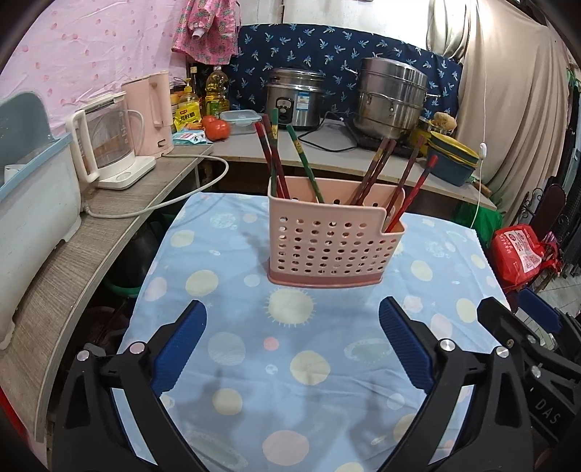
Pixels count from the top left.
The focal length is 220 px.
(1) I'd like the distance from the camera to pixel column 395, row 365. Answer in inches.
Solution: 9 in.
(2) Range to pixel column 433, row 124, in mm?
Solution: 769 mm.
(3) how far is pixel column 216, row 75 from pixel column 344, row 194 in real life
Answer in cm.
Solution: 83 cm.
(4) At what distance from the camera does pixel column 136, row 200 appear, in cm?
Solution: 36 cm.
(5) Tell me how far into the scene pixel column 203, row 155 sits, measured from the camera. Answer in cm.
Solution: 52 cm.
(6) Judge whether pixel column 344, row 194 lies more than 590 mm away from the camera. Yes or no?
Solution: No.
